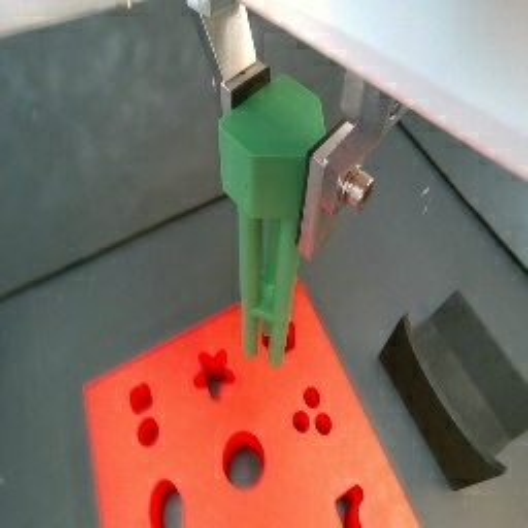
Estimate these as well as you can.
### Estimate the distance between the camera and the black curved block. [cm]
about 35 cm

